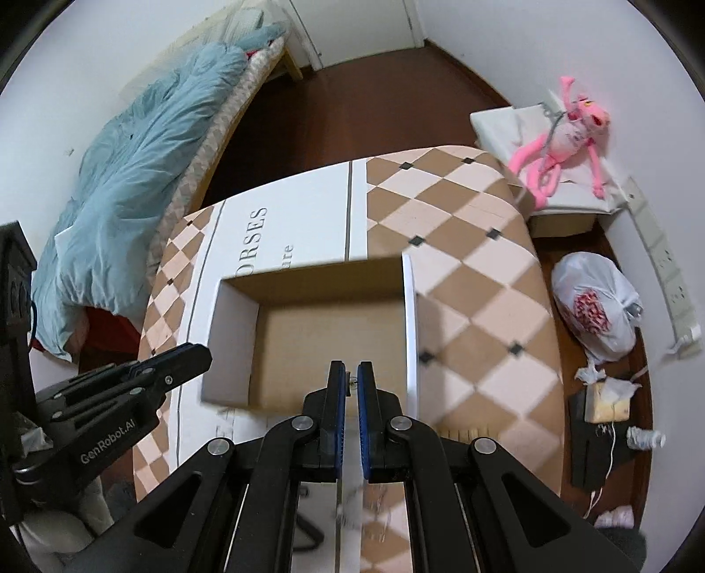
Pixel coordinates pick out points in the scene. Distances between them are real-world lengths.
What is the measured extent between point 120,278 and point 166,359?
1.262 ft

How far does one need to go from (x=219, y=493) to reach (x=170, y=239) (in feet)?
1.711

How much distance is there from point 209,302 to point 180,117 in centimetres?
61.2

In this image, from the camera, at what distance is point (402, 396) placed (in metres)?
0.221

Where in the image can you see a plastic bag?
(595, 304)

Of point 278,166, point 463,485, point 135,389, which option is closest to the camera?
point 463,485

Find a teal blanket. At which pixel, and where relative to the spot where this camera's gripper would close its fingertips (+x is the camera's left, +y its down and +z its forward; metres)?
[132, 176], offset (0.466, -0.299, 0.267)

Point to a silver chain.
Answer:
(353, 385)

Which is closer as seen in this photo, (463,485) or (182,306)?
(463,485)

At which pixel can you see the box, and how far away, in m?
(326,335), 0.262 m

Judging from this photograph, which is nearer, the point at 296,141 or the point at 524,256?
the point at 524,256

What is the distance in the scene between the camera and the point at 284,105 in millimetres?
1455

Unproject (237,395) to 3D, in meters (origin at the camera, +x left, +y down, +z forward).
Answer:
(0.114, 0.096, 0.246)

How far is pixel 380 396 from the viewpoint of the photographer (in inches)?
3.77

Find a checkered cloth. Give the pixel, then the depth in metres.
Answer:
(476,309), 0.230 metres

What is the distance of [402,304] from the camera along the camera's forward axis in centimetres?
25.2

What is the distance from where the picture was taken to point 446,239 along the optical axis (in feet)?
0.866

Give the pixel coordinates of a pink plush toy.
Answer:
[564,137]

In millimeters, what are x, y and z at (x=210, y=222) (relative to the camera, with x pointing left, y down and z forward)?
(234, -130, 401)

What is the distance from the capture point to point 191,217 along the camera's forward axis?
433mm

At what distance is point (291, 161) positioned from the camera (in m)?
1.128

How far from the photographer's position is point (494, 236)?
24.9 cm

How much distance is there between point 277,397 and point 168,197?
537mm
